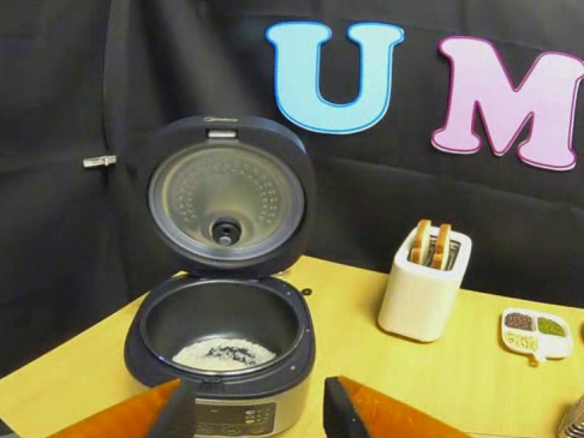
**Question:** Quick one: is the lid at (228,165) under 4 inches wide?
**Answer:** no

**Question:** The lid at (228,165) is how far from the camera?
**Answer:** 18.5 inches

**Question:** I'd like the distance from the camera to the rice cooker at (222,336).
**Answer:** 21.4 inches

